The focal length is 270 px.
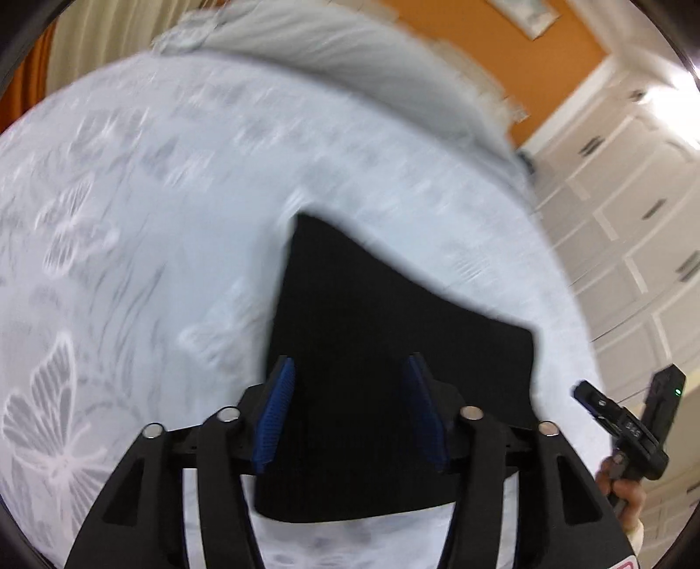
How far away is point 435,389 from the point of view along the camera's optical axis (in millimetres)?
92

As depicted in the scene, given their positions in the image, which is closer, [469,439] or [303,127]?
[469,439]

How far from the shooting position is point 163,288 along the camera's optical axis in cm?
17.1

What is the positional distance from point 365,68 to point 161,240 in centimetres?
78.2

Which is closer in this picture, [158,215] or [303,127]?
[158,215]

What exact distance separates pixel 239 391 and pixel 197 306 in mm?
71

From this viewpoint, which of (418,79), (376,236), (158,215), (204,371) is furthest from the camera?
(418,79)

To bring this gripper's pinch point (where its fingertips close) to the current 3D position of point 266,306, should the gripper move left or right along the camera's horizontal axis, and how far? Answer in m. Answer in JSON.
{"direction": "left", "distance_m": 0.069}

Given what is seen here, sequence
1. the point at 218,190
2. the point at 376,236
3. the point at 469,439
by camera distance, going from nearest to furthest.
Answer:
the point at 469,439 < the point at 218,190 < the point at 376,236

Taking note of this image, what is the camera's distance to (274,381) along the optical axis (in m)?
0.098

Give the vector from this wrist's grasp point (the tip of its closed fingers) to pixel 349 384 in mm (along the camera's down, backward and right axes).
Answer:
(28, -50, -1)

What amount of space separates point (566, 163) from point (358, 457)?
243.7 cm

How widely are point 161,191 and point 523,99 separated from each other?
2407 millimetres

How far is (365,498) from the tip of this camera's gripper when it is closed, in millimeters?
106

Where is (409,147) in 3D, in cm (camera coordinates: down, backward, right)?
(-37.2, -61.0, 14.8)

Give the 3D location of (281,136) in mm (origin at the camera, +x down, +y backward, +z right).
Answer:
(-242, -358, -108)

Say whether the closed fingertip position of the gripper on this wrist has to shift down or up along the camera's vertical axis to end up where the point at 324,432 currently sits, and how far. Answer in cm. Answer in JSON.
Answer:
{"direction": "down", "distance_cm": 5.4}

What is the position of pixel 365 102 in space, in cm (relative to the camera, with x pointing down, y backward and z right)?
(-60.0, -70.0, 4.3)

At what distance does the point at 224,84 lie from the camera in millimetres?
385

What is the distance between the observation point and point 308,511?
128 millimetres

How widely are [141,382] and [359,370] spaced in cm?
15.5

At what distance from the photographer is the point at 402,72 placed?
618mm

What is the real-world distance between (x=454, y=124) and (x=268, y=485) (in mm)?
1060

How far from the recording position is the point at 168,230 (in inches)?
7.66

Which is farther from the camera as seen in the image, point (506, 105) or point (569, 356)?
point (506, 105)

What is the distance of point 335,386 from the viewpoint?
0.176m

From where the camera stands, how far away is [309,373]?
17.3 cm
